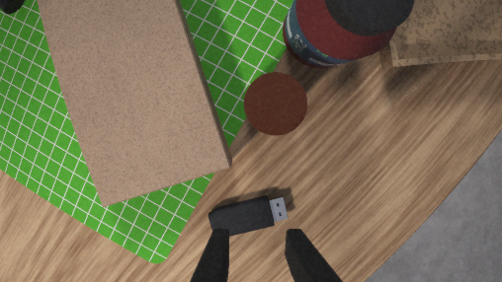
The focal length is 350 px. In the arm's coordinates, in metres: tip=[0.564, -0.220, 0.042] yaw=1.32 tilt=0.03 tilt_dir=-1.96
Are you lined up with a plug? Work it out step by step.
Plug: at (248, 215)
Where the gripper would land: (252, 186)
Offset right in the image ≈ -0.003 m
Offset up in the image ≈ -0.015 m
Image right, in the arm's axes = (cos(yaw), sin(yaw)) = (cos(1.32), sin(1.32)) = (0.248, 0.969)
Image up, in the arm's axes = (-sin(yaw), cos(yaw)) = (-0.969, 0.248)
Move = offset right × image right + offset up × image up = -0.003 × (0.248, 0.969) + (-0.015) × (-0.969, 0.248) = (0.014, -0.007) m
New position = tip + move = (0.564, -0.220) + (0.014, -0.007) = (0.578, -0.227) m
Length of the move = √(0.014² + (-0.007)²) = 0.016 m
Lined up (within 0.02 m)? 0.016 < 0.02, so yes
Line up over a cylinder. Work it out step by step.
Cylinder: at (275, 104)
Where the gripper would land: (252, 186)
Offset right in the image ≈ 0.006 m
Offset up in the image ≈ 0.051 m
Image right, in the arm's axes = (cos(yaw), sin(yaw)) = (cos(1.32), sin(1.32)) = (0.248, 0.969)
Image up, in the arm's axes = (-sin(yaw), cos(yaw)) = (-0.969, 0.248)
Move = offset right × image right + offset up × image up = 0.006 × (0.248, 0.969) + 0.051 × (-0.969, 0.248) = (-0.048, 0.018) m
New position = tip + move = (0.564, -0.220) + (-0.048, 0.018) = (0.516, -0.202) m
Length of the move = √((-0.048)² + 0.018²) = 0.051 m
Lined up already (within 0.02 m)? 0.051 ≥ 0.02, so no
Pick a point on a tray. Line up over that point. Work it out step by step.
Tray: at (458, 1)
Where the gripper would land: (252, 186)
Offset right in the image ≈ 0.133 m
Offset up in the image ≈ 0.126 m
Image right, in the arm's axes = (cos(yaw), sin(yaw)) = (cos(1.32), sin(1.32)) = (0.248, 0.969)
Image up, in the arm's axes = (-sin(yaw), cos(yaw)) = (-0.969, 0.248)
Move = offset right × image right + offset up × image up = 0.133 × (0.248, 0.969) + 0.126 × (-0.969, 0.248) = (-0.089, 0.160) m
New position = tip + move = (0.564, -0.220) + (-0.089, 0.160) = (0.475, -0.060) m
Length of the move = √((-0.089)² + 0.160²) = 0.183 m
Lined up already (within 0.02 m)? 0.183 ≥ 0.02, so no
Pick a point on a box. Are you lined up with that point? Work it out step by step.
Box: at (129, 69)
Where the gripper would land: (252, 186)
Offset right in the image ≈ -0.067 m
Offset up in the image ≈ 0.069 m
Image right, in the arm's axes = (cos(yaw), sin(yaw)) = (cos(1.32), sin(1.32)) = (0.248, 0.969)
Image up, in the arm's axes = (-sin(yaw), cos(yaw)) = (-0.969, 0.248)
Move = offset right × image right + offset up × image up = -0.067 × (0.248, 0.969) + 0.069 × (-0.969, 0.248) = (-0.083, -0.048) m
New position = tip + move = (0.564, -0.220) + (-0.083, -0.048) = (0.481, -0.268) m
Length of the move = √((-0.083)² + (-0.048)²) = 0.096 m
Lined up (within 0.02 m)? 0.096 ≥ 0.02, so no
